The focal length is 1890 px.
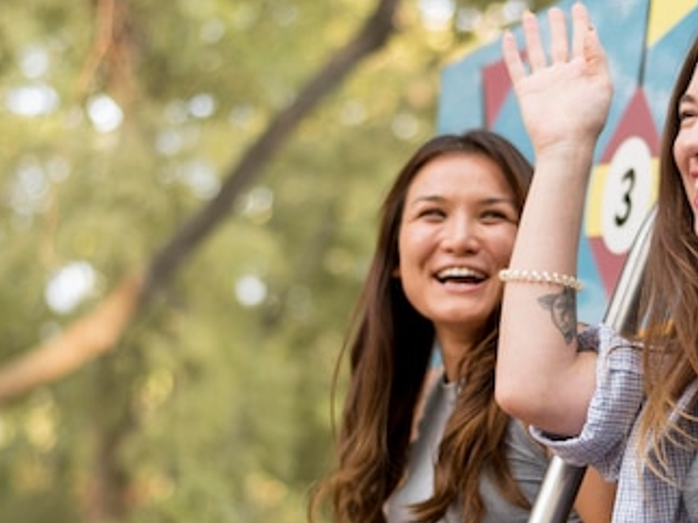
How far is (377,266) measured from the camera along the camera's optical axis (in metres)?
2.72

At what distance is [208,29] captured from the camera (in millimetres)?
9204

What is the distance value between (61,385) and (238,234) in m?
1.21

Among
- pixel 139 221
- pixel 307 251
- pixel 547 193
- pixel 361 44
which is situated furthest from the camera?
pixel 307 251

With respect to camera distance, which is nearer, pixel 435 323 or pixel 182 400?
pixel 435 323

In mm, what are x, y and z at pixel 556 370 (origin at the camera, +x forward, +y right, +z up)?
(2037, 225, -118)

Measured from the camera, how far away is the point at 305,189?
9.95 meters

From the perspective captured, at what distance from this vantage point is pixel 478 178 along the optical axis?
2556mm

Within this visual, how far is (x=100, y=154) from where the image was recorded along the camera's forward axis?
8.30m

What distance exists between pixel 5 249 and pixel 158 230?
1978 millimetres

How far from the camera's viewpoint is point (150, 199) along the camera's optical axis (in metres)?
8.16

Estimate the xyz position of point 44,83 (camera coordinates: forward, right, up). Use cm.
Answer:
(940, -150, 88)

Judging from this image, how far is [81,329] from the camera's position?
7.51m

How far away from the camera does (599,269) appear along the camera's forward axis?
9.42 ft

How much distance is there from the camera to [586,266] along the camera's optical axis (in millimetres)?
2920

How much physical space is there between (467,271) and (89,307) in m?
7.25

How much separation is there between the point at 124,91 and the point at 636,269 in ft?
12.8

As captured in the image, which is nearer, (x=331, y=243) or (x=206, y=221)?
(x=206, y=221)

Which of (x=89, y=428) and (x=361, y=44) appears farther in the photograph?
(x=89, y=428)

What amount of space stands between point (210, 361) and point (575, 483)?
665 centimetres

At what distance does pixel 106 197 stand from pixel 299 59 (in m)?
1.61

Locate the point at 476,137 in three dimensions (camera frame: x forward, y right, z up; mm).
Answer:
(2598, 176, 171)

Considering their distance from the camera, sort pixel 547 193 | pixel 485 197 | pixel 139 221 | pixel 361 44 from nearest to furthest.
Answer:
pixel 547 193 → pixel 485 197 → pixel 361 44 → pixel 139 221
